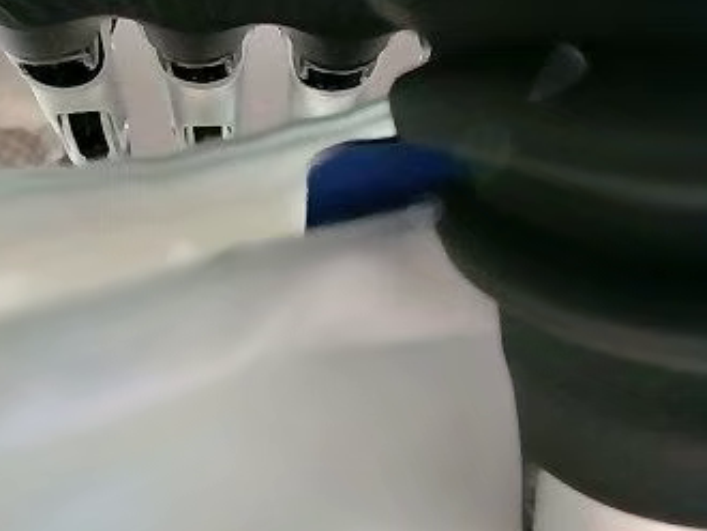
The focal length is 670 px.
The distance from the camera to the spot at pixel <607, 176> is 66 millimetres.
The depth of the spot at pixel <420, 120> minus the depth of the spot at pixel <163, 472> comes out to -53 millimetres.
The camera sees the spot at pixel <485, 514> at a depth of 136 millimetres.
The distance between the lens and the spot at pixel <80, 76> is 132 millimetres.
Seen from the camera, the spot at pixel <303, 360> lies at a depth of 143 millimetres.
